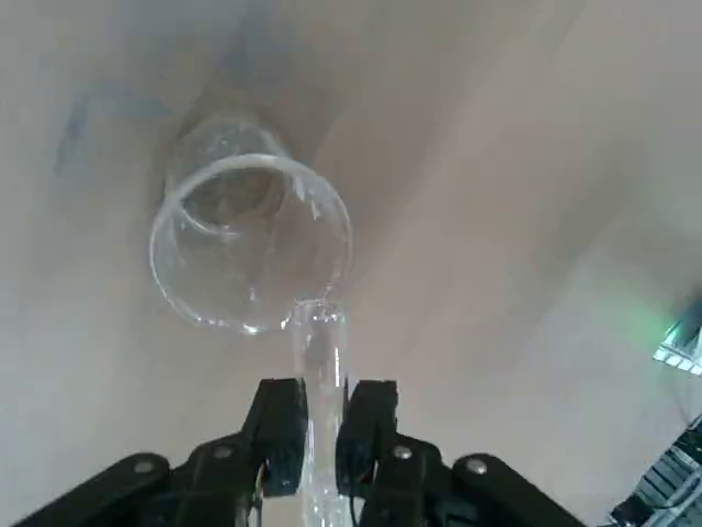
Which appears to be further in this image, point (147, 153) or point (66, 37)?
point (147, 153)

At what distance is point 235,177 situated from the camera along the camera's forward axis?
0.240m

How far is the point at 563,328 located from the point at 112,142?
41.6 cm

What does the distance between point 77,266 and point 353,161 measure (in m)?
0.170

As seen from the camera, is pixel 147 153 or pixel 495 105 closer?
pixel 147 153

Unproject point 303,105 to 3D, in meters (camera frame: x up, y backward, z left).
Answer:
(0.091, -0.239, 0.029)

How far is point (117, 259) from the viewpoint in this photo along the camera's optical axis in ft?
0.790

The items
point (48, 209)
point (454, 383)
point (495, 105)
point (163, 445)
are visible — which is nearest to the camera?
point (48, 209)

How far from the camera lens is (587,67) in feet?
0.968

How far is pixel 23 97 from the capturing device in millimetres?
193

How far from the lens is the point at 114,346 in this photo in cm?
26.4

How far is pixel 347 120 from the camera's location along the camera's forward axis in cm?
25.1

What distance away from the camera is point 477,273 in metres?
0.348

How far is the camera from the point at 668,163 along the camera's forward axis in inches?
14.59

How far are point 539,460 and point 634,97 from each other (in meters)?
0.440

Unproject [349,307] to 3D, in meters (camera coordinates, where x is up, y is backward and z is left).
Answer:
(-0.030, -0.316, 0.004)

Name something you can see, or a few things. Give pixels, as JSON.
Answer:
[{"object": "test tube", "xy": [318, 363]}]

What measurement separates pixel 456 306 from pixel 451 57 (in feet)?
0.628
